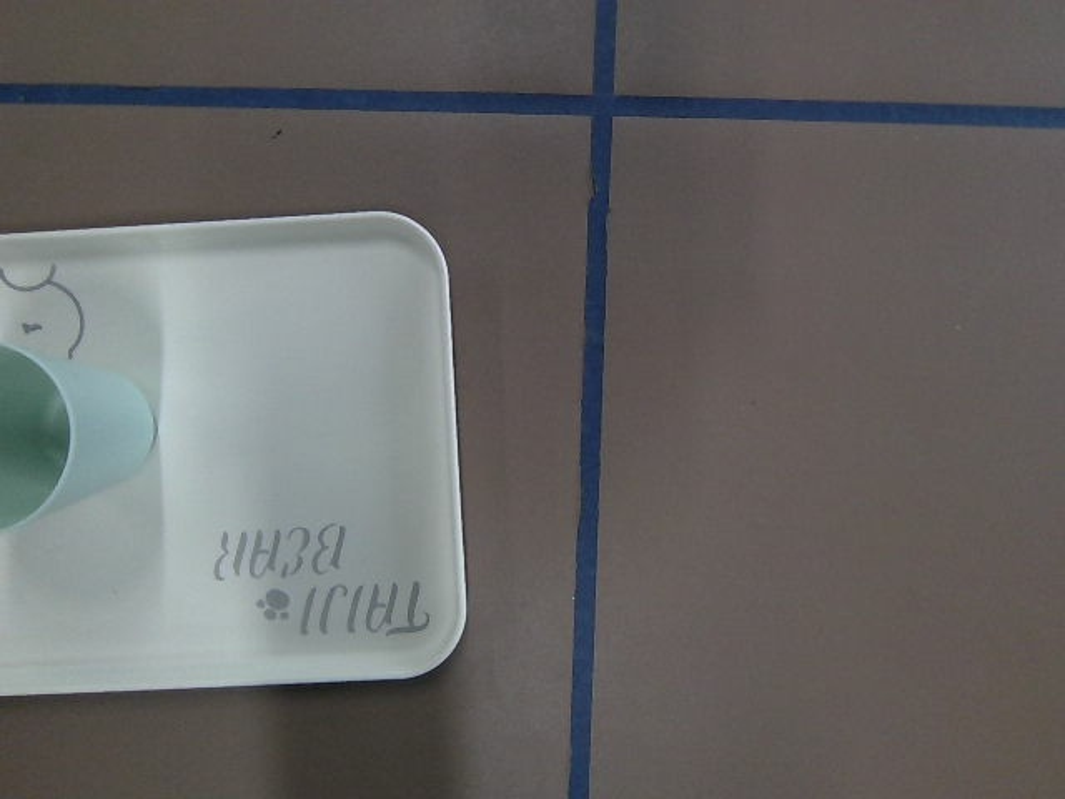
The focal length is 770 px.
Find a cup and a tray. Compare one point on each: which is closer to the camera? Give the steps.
Cup: at (75, 423), depth ≈ 30.4 cm
Tray: at (283, 541), depth ≈ 37.7 cm
Compare the depths: 30.4 < 37.7
Answer: cup
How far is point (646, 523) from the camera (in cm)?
37.6
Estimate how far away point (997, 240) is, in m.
0.373
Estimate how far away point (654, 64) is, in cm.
37.5
